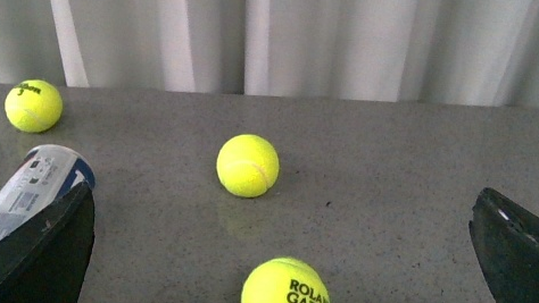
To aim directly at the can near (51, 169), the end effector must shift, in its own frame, down.
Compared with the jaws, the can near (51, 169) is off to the left.
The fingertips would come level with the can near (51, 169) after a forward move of 0.25 meters.
